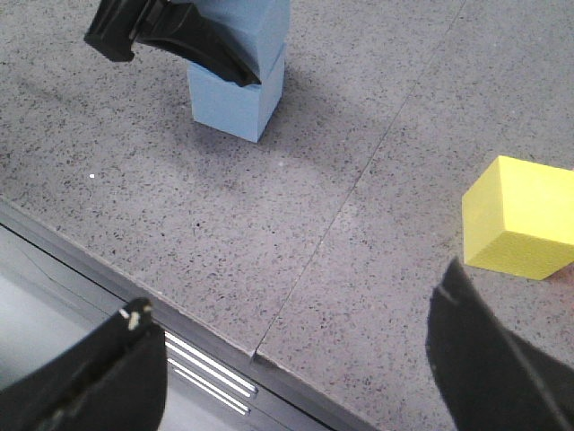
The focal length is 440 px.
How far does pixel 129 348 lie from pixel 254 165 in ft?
0.905

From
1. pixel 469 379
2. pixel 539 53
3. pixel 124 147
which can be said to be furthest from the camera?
pixel 539 53

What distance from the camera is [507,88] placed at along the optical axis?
44.1cm

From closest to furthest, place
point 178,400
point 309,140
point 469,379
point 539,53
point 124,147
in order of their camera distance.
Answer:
point 469,379 < point 124,147 < point 309,140 < point 539,53 < point 178,400

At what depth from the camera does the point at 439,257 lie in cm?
33.9

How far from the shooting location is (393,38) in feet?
1.513

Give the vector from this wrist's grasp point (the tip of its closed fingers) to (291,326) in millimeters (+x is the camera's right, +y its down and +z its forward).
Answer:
(2, 50, 184)

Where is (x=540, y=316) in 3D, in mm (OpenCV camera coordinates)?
(186, 81, 324)

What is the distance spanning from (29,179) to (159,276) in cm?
12.8

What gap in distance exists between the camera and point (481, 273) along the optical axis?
33.6cm

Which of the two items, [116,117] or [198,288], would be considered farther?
[116,117]

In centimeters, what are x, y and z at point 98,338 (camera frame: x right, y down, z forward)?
(-3.8, 2.7, 9.1)

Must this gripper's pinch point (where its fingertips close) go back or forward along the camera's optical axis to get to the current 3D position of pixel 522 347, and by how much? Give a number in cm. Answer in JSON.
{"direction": "back", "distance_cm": 3.2}

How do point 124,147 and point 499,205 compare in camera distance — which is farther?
point 124,147

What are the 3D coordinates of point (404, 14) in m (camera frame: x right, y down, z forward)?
(0.130, -0.206, 0.483)

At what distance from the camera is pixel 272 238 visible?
13.09 inches

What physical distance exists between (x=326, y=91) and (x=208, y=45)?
0.535 feet

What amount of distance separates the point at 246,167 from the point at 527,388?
0.305 metres

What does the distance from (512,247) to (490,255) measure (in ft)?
0.062

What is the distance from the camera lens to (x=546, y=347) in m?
0.312

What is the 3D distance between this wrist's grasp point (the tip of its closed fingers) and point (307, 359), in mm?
188

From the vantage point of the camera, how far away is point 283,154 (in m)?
0.372

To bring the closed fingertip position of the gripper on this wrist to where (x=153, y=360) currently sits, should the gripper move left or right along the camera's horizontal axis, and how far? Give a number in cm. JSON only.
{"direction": "left", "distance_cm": 3.5}

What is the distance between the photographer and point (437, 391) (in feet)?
0.953

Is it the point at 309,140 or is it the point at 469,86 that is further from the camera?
the point at 469,86

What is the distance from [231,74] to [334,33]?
0.201 m

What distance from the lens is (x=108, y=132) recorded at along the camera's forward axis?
0.364 m
